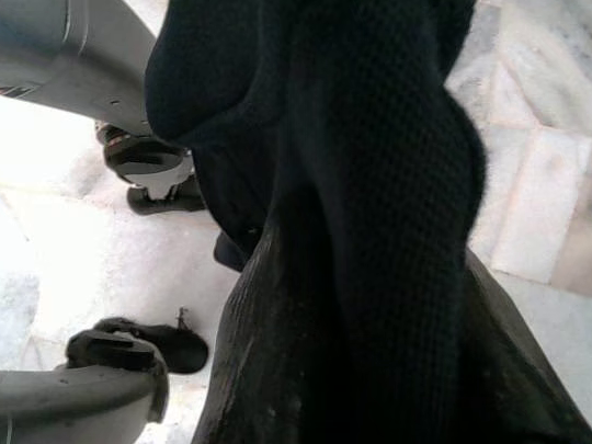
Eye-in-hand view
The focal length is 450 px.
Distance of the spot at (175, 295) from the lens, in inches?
Close to 28.1 inches.
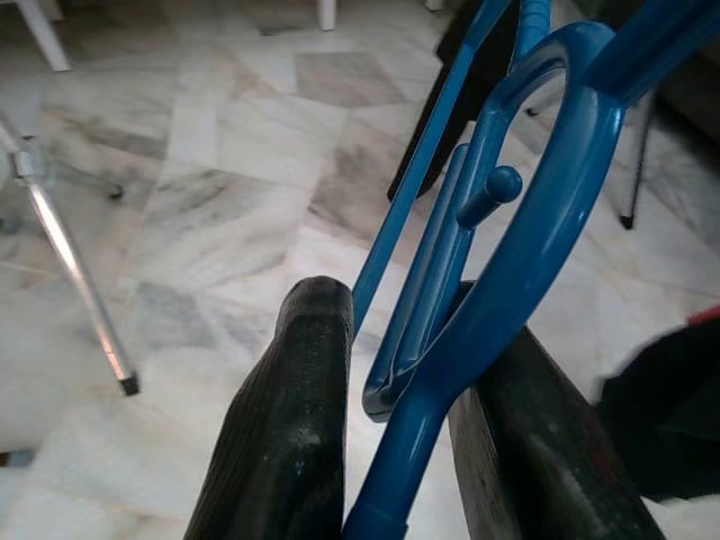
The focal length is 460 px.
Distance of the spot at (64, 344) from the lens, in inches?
Close to 30.3 inches.
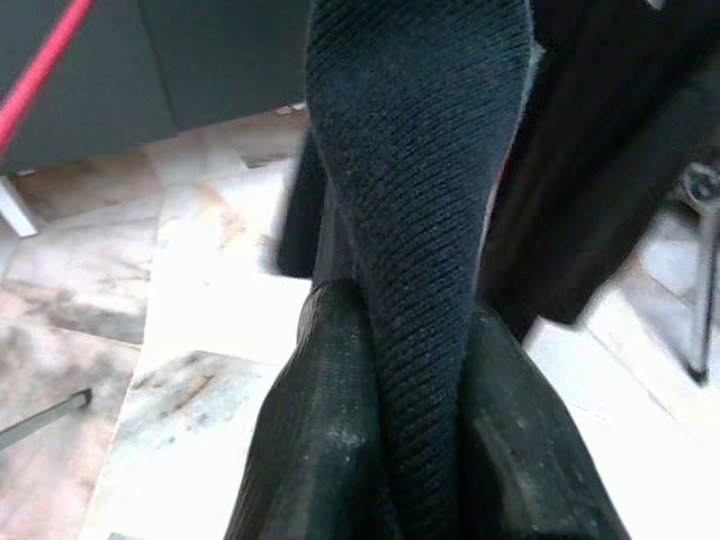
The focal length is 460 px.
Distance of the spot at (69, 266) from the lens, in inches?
Close to 37.7 inches.
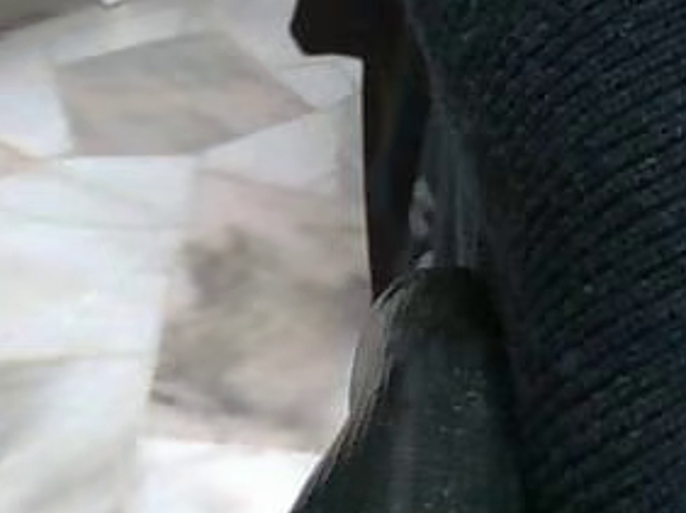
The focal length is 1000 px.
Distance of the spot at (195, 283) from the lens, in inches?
Close to 41.3 inches.
